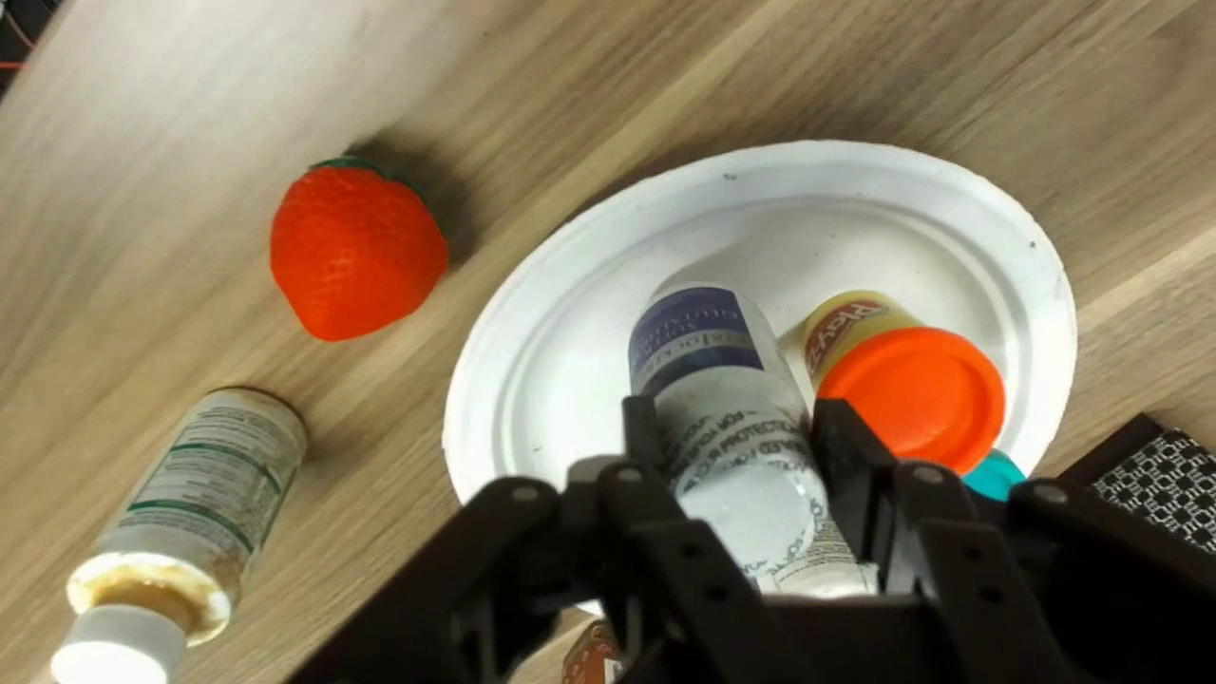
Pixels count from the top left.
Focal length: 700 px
Measured side to side, is the green-lined label seen at 203,484 larger than 5cm?

Nope

How far does the purple label seen at 697,332 lie from the point of view of this shot, in cm?

Roughly 18.7cm

